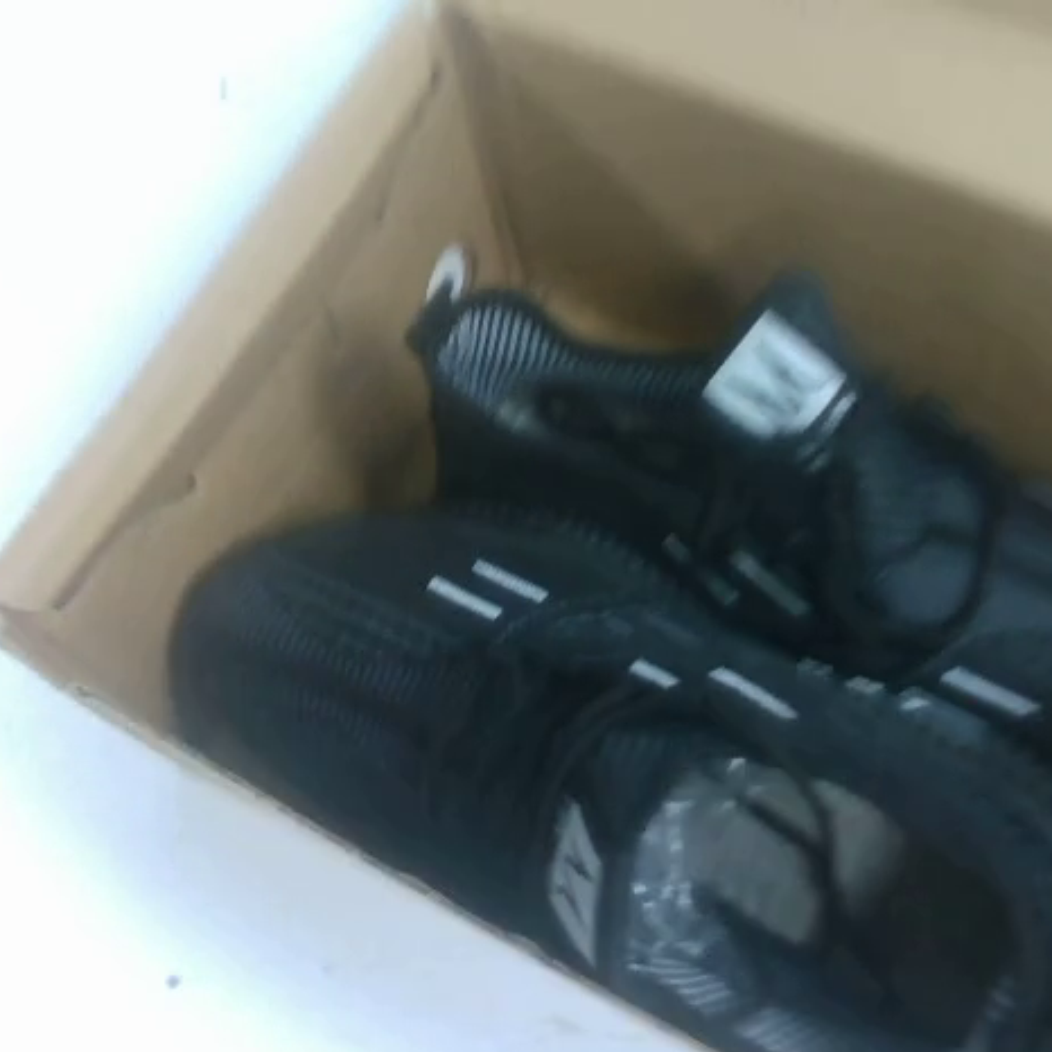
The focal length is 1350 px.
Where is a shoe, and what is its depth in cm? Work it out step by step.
Pixel: (807, 868)
Endpoints: (550, 951), (724, 632)
Apparent span = sqrt((724 - 550)**2 + (951 - 632)**2) = 363 px
Real span ~ 8.9 cm
Distance from the camera = focal length * real span / apparent span = 1350 * 8.9 / 363 = 33.1 cm
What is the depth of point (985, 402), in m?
0.43
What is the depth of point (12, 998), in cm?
42.6
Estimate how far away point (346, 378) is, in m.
0.42
